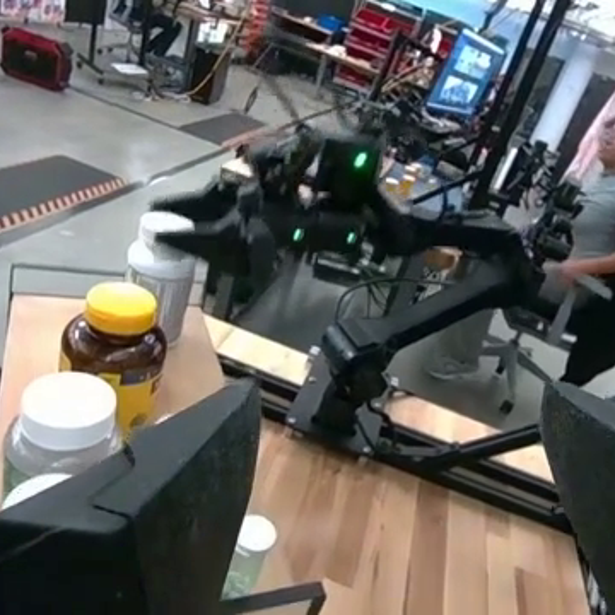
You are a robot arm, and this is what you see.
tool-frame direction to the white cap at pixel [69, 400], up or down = Down.
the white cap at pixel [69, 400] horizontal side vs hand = Left.
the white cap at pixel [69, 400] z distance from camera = 32 centimeters.
